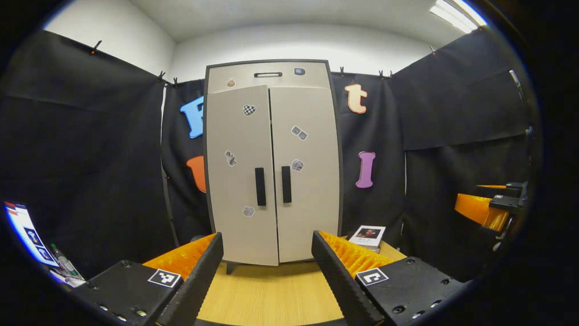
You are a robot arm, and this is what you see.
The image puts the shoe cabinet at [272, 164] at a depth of 2 ft.
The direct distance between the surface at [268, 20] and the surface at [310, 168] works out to 7 ft.
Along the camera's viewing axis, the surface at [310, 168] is 2 ft out.
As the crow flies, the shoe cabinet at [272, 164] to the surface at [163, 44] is 7 ft.
